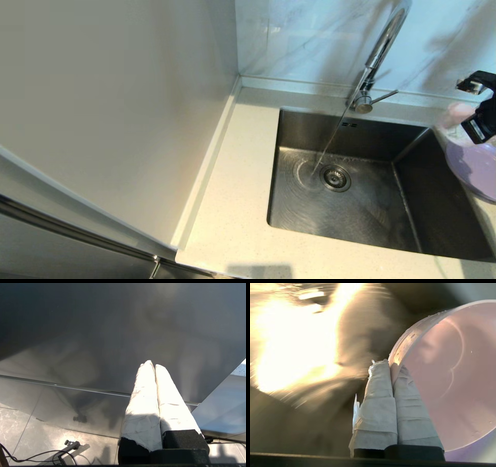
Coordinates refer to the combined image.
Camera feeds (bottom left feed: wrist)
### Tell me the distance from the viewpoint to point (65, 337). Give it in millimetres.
Its depth is about 265 mm.

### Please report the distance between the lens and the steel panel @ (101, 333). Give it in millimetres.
240 mm from the camera.

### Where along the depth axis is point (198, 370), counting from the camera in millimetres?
261 mm, roughly.

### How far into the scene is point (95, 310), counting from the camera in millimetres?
Around 208 mm.

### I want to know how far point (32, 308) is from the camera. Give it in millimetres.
I'd estimate 229 mm.

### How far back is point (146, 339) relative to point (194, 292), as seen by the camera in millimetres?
70 mm farther.

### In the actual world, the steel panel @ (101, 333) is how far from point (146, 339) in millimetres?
About 64 mm, straight-line.

